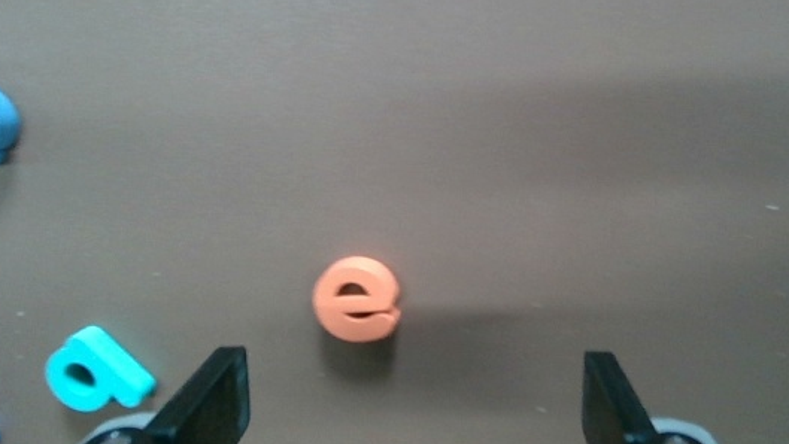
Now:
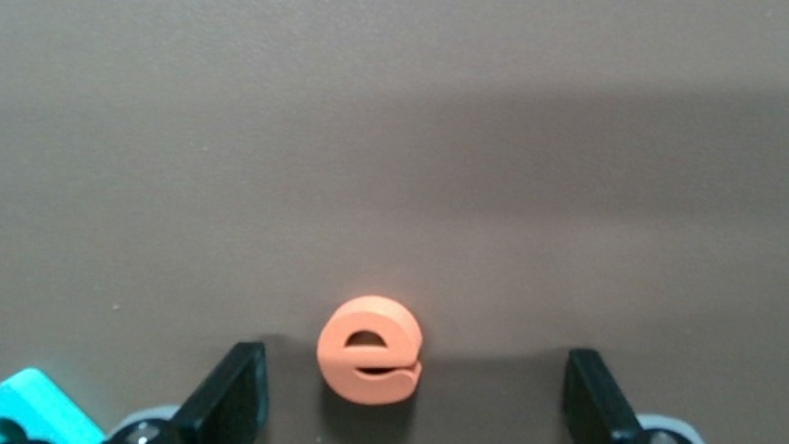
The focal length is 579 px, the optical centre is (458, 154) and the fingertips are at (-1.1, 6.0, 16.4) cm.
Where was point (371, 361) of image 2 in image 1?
[356, 307]
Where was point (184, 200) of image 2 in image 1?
[204, 186]
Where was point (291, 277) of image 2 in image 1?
[292, 243]
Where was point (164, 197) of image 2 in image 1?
[189, 185]
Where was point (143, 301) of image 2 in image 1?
[177, 268]
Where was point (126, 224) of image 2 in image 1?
[159, 207]
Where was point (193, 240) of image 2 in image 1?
[213, 218]
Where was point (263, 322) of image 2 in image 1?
[271, 280]
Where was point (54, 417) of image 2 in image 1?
[113, 363]
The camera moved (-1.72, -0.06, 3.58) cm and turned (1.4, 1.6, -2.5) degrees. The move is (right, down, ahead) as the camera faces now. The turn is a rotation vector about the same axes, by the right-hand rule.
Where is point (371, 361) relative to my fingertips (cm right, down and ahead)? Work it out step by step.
Match in image 1: (356, 307)
Lens distortion: small
Corrected for the turn = (356, 307) rotated by (-1.4, -1.6, 2.5) degrees = (332, 318)
Disparity in y = 318 - 361 = -43 px
Pixels from centre = 318 - 154 = 164 px
Depth = (focal length * move down - pixels from centre * move ahead) / disparity = (579 * (-0.06) - 164 * 3.58) / (-43) = (-34.74 - 587.12) / (-43) = -621.86 / (-43) = 14.5 cm
Right of the camera = (x - centre x) * depth / focal length = (371 - 458) * 14.5 / 579 = -2.2 cm
Down from the camera = (y - centre y) * depth / focal length = (361 - 154) * 14.5 / 579 = 5.2 cm
From the fingertips = (right, down, depth) - fingertips = (-2.2, 5.2, 14.5) - (-1.1, 6.0, 16.4) = (-1.1, -0.8, -1.9) cm
If I closed now, would that point be between the fingertips? yes
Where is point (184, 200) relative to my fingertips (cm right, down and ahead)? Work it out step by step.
Match in image 1: (204, 186)
Lens distortion: small
Corrected for the turn = (204, 186) rotated by (-1.4, -1.6, 2.5) degrees = (183, 189)
Disparity in y = 189 - 200 = -11 px
Pixels from centre = 189 - 154 = 35 px
Depth = (focal length * move down - pixels from centre * move ahead) / disparity = (579 * (-0.06) - 35 * 3.58) / (-11) = (-34.74 - 125.3) / (-11) = -160.04 / (-11) = 14.5 cm
Right of the camera = (x - centre x) * depth / focal length = (184 - 458) * 14.5 / 579 = -6.9 cm
Down from the camera = (y - centre y) * depth / focal length = (200 - 154) * 14.5 / 579 = 1.2 cm
From the fingertips = (right, down, depth) - fingertips = (-6.9, 1.2, 14.5) - (-1.1, 6.0, 16.4) = (-5.8, -4.8, -1.9) cm
If I closed now, would that point be between the fingertips? no
